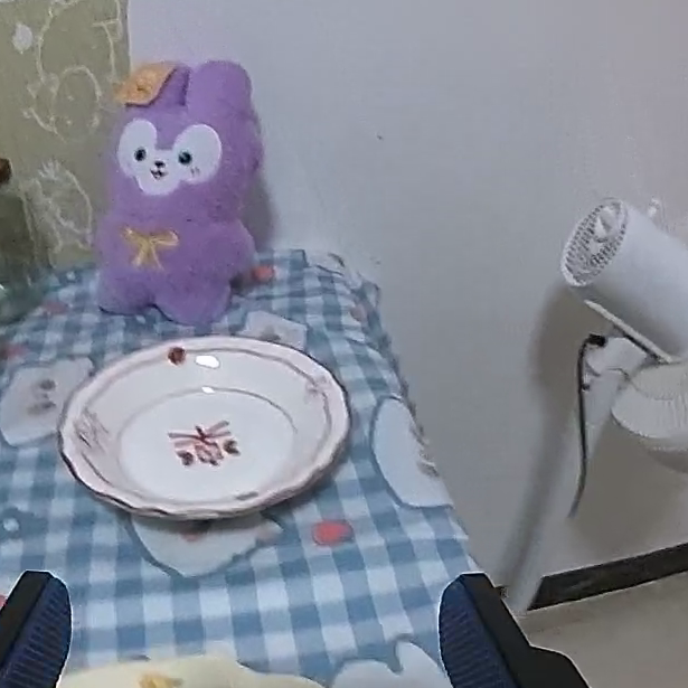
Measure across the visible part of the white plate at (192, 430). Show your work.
Actual size ≈ 17.5 cm
Edges: (60, 448), (348, 409)
Size in pixels = sqrt((348 - 60)^2 + (448 - 409)^2) = 291 px
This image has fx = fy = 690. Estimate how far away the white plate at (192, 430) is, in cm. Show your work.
Depth = focal length * actual size / size in pixels = 690 * 17.5 / 291 = 41.5 cm
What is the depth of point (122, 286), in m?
0.56
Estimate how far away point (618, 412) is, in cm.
63.1
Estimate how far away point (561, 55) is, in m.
0.58
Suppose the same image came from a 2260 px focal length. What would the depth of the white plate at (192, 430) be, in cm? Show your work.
Depth = focal length * actual size / size in pixels = 2260 * 17.5 / 291 = 135.9 cm
